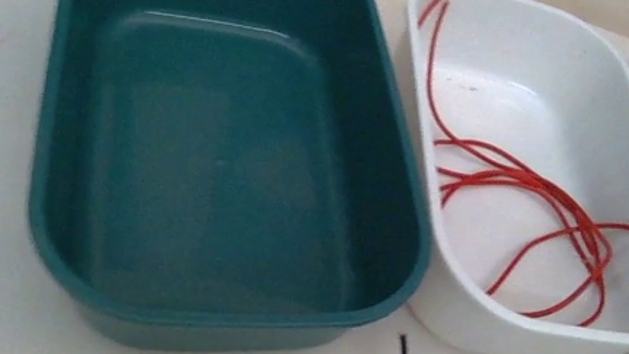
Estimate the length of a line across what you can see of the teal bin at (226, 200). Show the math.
True size ≈ 16.2 cm
Edges: (38, 128), (405, 128)
Size in pixels = 405 − 38 = 367 px
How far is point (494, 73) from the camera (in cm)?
42.1
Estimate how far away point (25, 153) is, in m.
0.29
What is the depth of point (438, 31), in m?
0.39
